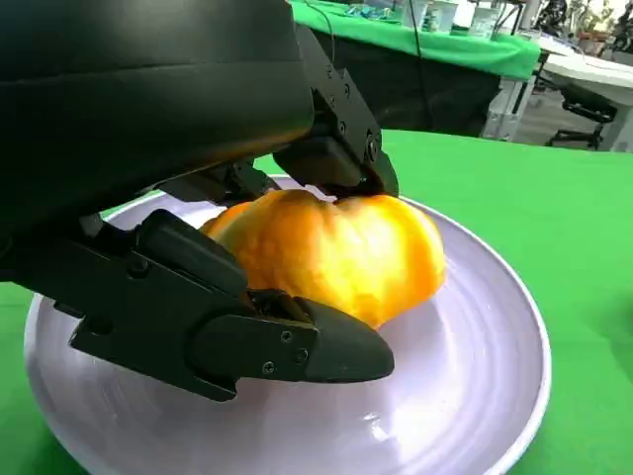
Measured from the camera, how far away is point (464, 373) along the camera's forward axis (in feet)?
0.51

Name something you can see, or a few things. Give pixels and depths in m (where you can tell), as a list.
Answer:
- bread (342, 252)
- plate (476, 346): 0.167 m

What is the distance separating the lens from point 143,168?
0.201 ft

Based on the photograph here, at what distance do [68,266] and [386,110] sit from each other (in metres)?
0.87

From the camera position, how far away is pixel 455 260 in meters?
0.21

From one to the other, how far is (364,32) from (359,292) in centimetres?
79.4

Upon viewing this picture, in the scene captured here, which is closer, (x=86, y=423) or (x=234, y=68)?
(x=234, y=68)

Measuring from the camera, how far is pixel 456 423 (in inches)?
5.36

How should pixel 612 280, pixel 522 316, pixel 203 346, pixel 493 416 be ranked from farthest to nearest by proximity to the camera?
pixel 612 280, pixel 522 316, pixel 493 416, pixel 203 346

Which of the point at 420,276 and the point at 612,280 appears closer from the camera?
the point at 420,276

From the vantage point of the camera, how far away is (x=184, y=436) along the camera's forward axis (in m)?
0.12

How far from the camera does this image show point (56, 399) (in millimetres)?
108

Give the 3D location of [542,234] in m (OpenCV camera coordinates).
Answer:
(0.157, -0.003, 0.276)

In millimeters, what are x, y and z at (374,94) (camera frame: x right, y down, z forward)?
(114, -315, 847)

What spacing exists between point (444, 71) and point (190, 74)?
0.88 m

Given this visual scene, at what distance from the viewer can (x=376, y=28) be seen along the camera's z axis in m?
0.78

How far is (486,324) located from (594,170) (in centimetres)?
34.9

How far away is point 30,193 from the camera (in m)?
0.06
